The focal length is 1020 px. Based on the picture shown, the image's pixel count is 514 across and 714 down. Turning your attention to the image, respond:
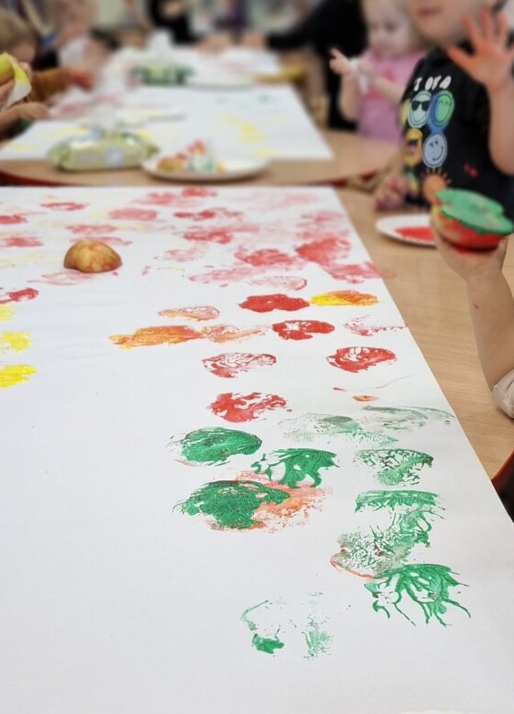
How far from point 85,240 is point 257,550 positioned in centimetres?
82

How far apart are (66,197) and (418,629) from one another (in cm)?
131

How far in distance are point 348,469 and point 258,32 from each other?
153 inches

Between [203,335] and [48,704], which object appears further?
[203,335]

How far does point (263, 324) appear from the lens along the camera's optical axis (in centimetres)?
115

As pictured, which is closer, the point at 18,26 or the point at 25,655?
the point at 25,655

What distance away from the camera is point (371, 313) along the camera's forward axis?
3.92 ft

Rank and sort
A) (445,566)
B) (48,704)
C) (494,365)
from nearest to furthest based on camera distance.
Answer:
(48,704)
(445,566)
(494,365)

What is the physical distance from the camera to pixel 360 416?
92 cm

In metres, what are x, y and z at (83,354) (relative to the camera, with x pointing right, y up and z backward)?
(-0.18, 0.00, -1.06)

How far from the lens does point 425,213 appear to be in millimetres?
1678

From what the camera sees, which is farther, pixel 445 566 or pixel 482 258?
pixel 482 258

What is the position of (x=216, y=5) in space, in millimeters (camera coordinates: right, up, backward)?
(-388, 3443, -10250)

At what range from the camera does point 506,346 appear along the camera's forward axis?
3.29 ft

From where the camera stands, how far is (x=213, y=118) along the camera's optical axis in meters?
2.61

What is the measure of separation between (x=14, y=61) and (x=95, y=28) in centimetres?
321

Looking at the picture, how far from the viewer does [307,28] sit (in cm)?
383

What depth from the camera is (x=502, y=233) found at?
985mm

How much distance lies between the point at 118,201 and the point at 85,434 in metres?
0.92

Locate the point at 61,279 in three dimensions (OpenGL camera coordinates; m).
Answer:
(-0.25, 0.10, -1.32)

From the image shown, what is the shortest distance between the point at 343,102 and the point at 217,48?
1.94 meters

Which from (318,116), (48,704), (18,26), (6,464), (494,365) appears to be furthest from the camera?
(318,116)

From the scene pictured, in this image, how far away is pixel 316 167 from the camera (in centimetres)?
205
